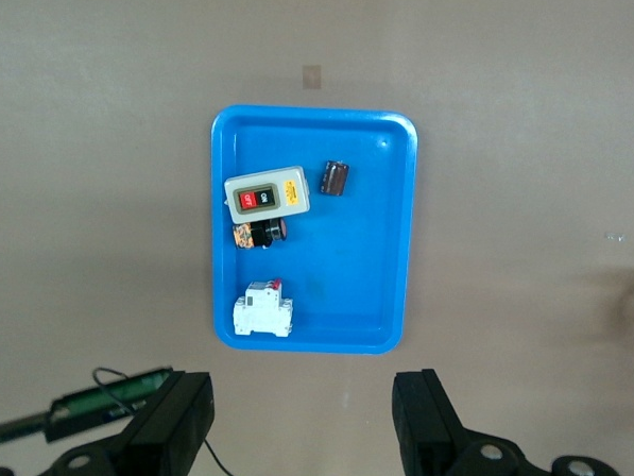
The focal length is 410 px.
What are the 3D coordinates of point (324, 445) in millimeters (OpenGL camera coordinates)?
(12, -329, -650)

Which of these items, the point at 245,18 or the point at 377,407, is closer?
the point at 245,18

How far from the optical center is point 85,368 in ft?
2.075

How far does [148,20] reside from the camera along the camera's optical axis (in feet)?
1.729

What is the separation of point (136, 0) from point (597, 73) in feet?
1.973

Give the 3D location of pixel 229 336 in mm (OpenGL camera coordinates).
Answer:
(-121, -137, -576)

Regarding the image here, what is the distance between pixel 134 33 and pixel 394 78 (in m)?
0.340

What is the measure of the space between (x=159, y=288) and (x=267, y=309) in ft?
0.544

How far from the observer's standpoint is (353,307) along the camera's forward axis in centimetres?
59.9

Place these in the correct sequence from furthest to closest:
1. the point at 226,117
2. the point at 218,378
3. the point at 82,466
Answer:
the point at 218,378 > the point at 226,117 > the point at 82,466

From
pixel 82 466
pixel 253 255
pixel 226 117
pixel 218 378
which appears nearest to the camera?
pixel 82 466

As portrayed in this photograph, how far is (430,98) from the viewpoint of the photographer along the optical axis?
53.6 cm

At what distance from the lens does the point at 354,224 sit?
1.883ft

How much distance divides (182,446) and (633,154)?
0.650 metres

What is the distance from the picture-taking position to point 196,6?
522mm

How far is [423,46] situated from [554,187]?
10.35 inches

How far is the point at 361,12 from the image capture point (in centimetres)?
51.7

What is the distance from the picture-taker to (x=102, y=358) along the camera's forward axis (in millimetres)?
629

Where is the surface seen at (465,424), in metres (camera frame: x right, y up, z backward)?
(0.234, -0.294, -0.638)

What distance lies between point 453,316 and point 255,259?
0.986ft

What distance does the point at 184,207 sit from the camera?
0.576m

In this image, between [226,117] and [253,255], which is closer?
[226,117]

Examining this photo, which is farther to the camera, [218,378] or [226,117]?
[218,378]
